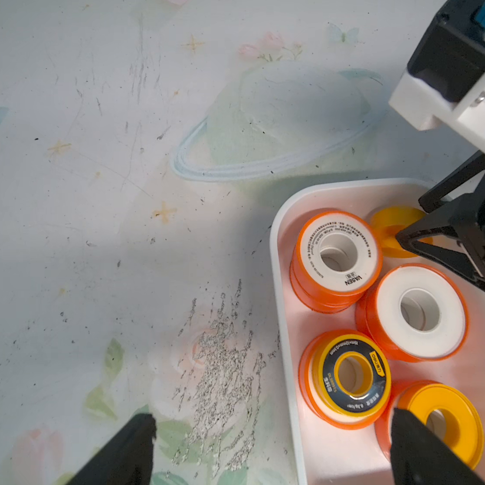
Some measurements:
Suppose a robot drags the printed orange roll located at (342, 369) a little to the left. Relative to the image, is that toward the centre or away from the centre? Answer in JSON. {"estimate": "toward the centre"}
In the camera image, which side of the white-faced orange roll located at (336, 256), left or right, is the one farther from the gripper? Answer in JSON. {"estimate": "right"}
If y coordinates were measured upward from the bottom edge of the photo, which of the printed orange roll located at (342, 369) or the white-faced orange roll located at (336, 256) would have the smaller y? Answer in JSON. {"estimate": "the printed orange roll"}
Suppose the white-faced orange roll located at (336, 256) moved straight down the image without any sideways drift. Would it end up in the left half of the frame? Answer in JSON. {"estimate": "no"}
